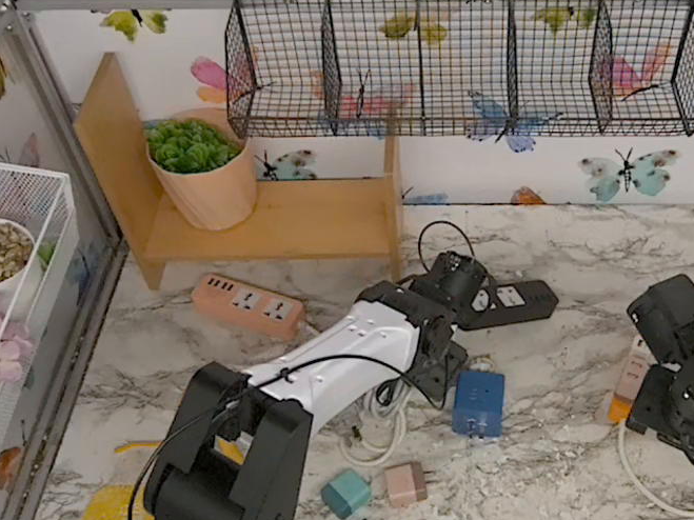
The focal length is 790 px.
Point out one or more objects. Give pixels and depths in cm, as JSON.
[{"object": "blue plug adapter", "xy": [478, 402], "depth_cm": 97.0}, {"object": "pink power strip", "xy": [258, 305], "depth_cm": 108.9}, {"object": "teal plug adapter", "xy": [347, 492], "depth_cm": 92.7}, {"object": "black wire basket", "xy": [581, 44], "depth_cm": 98.7}, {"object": "pink plug adapter", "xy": [404, 484], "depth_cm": 92.8}, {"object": "potted green plant", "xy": [204, 166], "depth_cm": 103.4}]
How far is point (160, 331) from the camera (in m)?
1.107
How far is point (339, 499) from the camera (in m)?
0.920
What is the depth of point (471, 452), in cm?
98.4
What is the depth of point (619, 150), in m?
1.207
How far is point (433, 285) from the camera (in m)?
0.798
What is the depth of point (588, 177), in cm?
124.2
